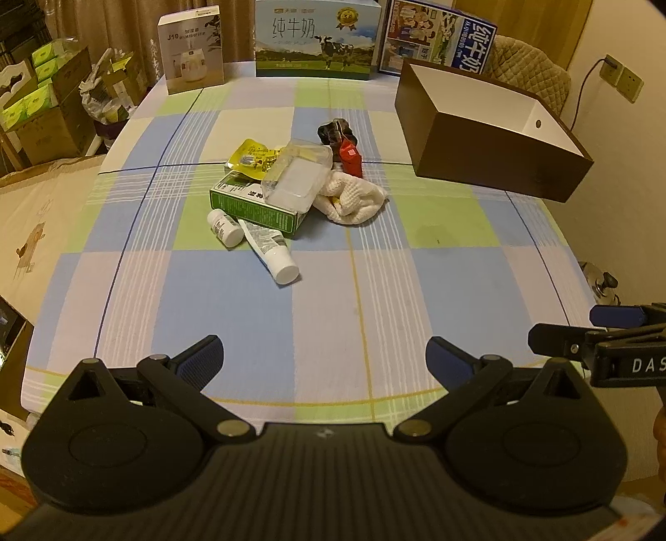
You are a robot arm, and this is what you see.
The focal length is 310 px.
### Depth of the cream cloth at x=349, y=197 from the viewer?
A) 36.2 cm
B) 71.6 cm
A

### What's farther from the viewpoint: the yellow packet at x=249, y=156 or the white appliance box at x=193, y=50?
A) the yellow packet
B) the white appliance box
B

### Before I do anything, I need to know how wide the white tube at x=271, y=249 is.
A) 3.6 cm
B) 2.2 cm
A

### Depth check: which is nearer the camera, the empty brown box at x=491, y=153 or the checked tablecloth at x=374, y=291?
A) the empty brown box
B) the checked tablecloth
B

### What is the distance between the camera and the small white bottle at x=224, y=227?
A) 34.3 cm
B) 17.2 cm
A

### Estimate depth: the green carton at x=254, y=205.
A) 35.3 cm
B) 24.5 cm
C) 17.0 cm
A

